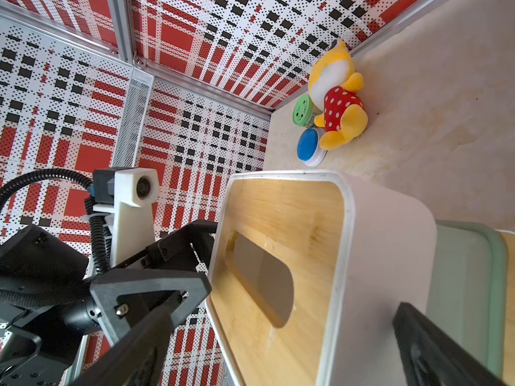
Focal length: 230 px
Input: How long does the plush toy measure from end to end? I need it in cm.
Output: 16.5
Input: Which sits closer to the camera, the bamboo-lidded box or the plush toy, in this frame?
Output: bamboo-lidded box
